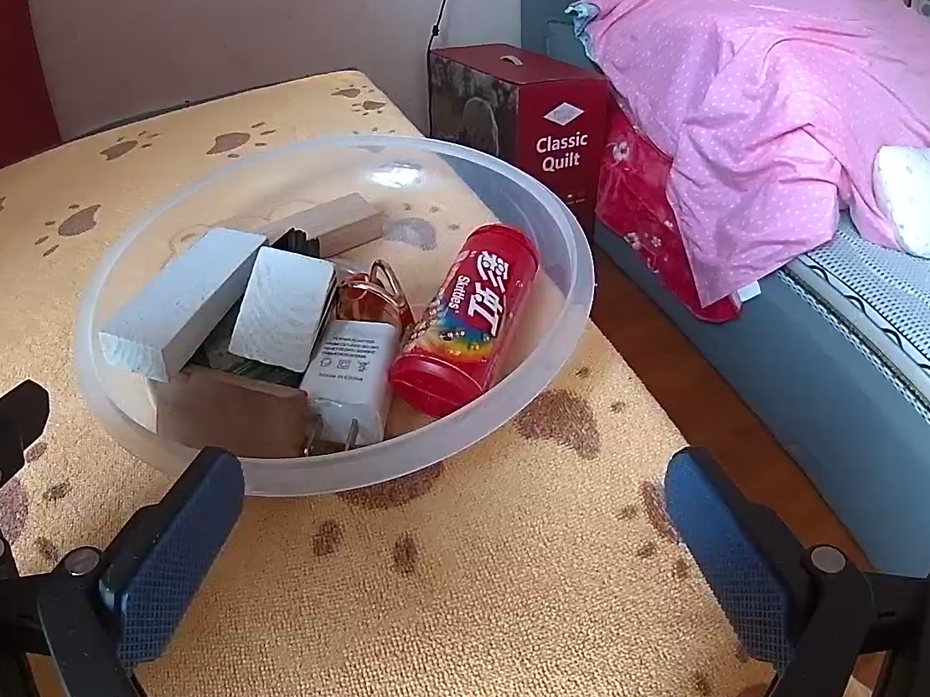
the red candy tube width across = 3 cm.
depth to the white charger = 17 cm.
Euclidean distance the white charger located at (347, 373) to the red candy tube located at (467, 318) = 5 cm.
the wooden block distance to camera = 26 cm.
